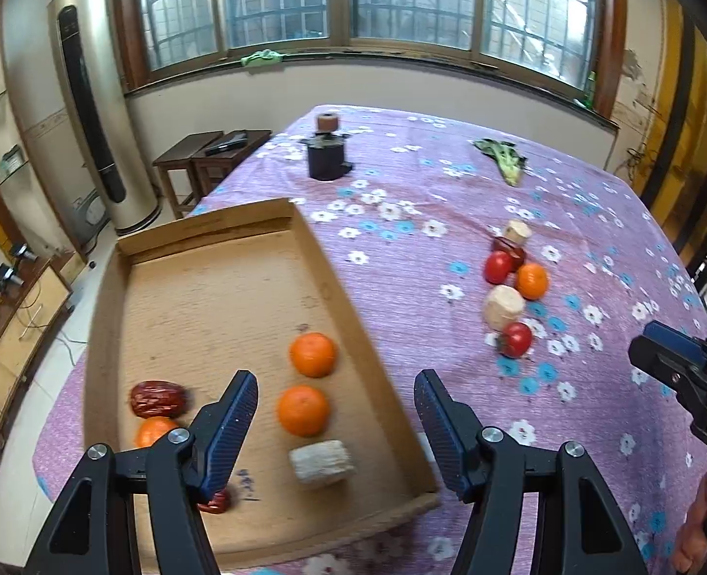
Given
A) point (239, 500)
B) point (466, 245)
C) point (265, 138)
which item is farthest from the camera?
point (265, 138)

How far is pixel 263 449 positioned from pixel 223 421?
113 mm

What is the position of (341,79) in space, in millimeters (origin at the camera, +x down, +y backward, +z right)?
(-944, -1137, -40)

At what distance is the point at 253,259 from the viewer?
29.3cm

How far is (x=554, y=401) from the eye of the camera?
20.1 centimetres

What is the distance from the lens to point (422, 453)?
152mm

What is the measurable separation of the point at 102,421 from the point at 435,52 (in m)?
1.60

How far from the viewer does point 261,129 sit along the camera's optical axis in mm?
1377

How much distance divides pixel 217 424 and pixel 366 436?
0.440 feet

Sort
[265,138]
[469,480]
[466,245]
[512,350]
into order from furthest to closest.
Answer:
[265,138], [466,245], [512,350], [469,480]

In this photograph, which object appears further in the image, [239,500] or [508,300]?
[508,300]

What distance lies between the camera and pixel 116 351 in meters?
0.20

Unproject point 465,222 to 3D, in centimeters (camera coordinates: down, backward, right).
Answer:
(-8.0, -34.9, 13.9)

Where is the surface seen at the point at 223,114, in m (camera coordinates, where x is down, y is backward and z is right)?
(-0.945, -1.332, -0.682)

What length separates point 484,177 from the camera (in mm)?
448

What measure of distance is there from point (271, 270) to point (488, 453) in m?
0.25

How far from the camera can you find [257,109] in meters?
1.30

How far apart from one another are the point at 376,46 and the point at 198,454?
1579 millimetres

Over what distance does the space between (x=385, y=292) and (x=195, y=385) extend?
181 millimetres

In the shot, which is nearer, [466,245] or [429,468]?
[429,468]

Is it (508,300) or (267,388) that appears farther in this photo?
(508,300)

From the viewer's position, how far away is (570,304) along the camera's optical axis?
27.1 cm

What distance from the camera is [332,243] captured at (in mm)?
323
